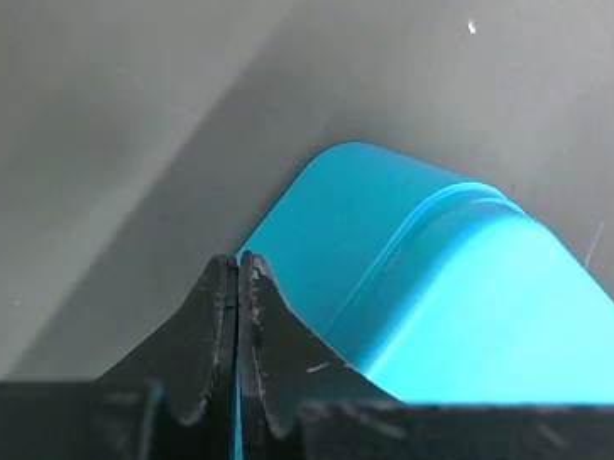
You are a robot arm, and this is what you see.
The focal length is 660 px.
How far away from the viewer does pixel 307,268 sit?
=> Approximately 169 millimetres
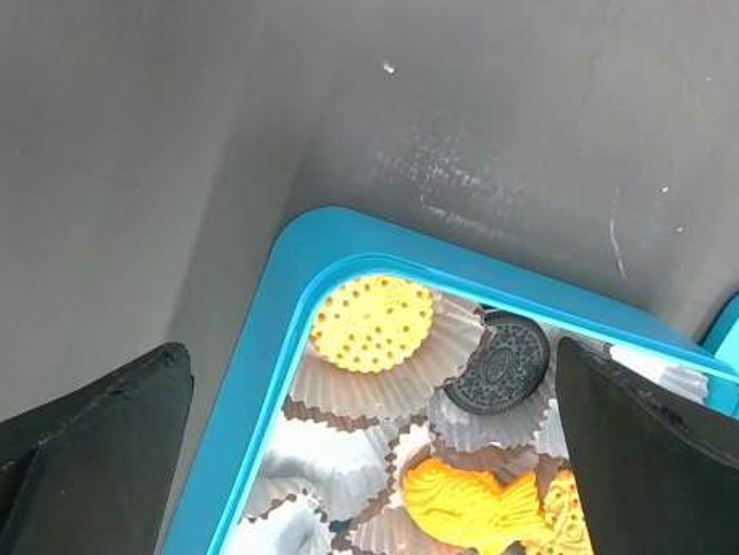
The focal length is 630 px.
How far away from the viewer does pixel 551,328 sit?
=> Approximately 255 millimetres
